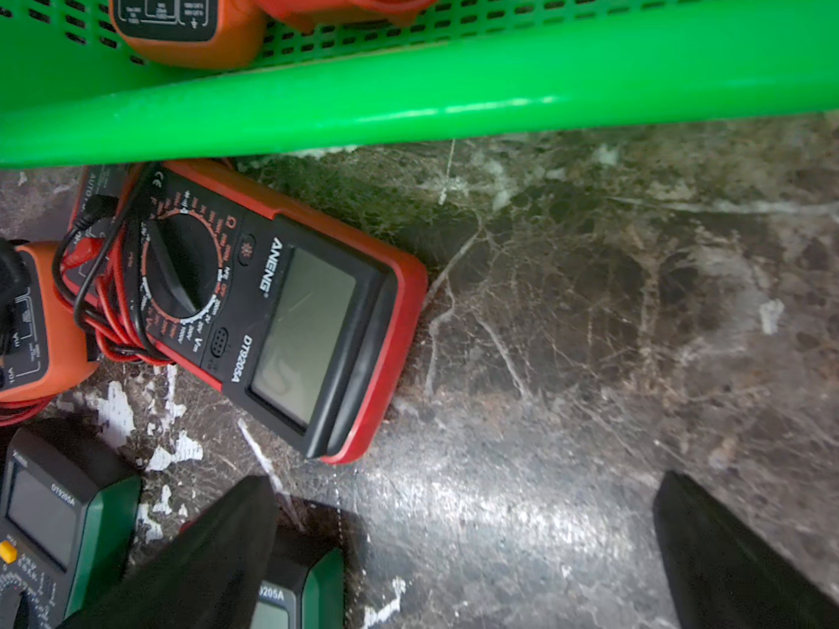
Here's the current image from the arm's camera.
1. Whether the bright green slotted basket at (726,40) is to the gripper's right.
Yes.
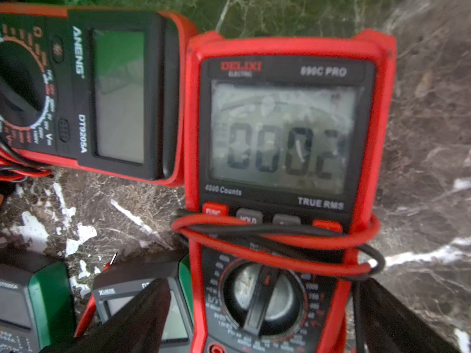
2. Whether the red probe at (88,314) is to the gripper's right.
No.
